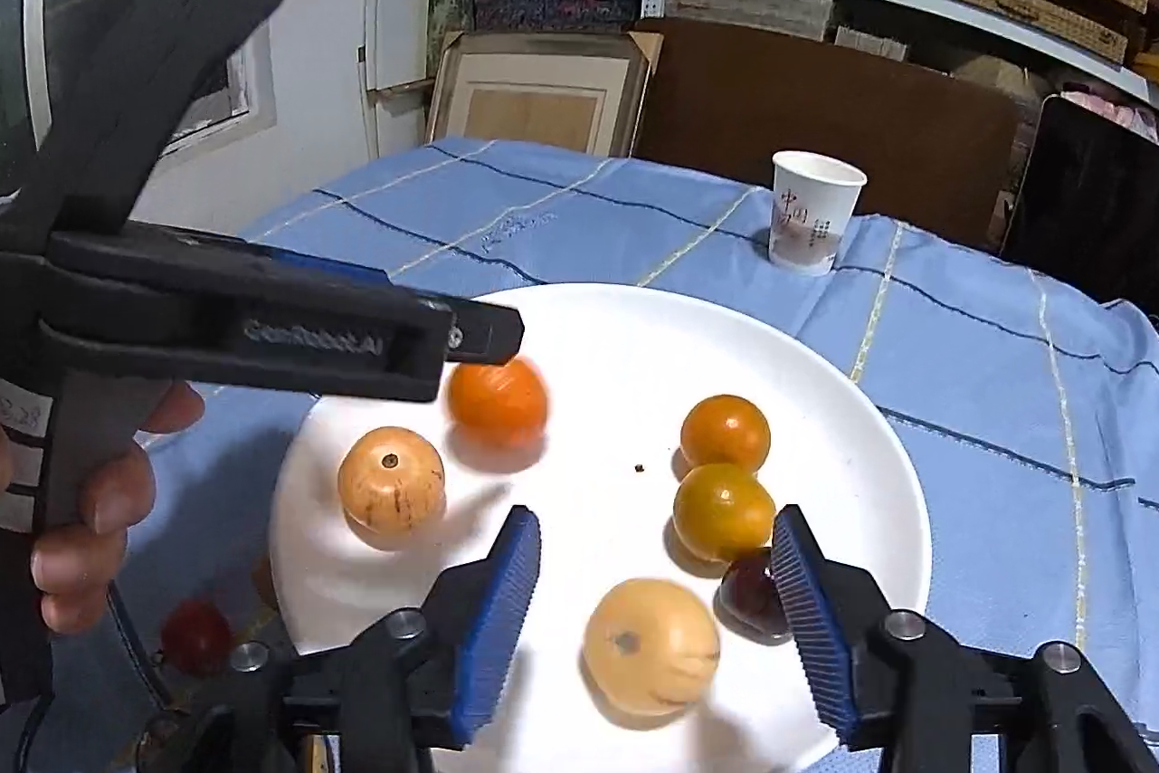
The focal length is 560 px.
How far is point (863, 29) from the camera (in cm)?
102.0
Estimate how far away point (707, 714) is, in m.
0.155
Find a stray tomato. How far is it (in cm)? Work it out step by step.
Position in the image: (497, 403)
Edge pixels: (449, 411), (547, 399)
Size in pixels = sqrt((547 - 449)^2 + (411 - 399)^2) = 99 px
Physical size ≈ 4.0 cm
Distance = focal length * physical size / size in pixels = 560 * 4.0 / 99 = 22.6 cm
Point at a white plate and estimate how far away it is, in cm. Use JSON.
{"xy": [627, 358], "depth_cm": 28.8}
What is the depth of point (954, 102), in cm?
94.4
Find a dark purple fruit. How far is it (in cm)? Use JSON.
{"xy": [747, 596], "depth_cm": 17.4}
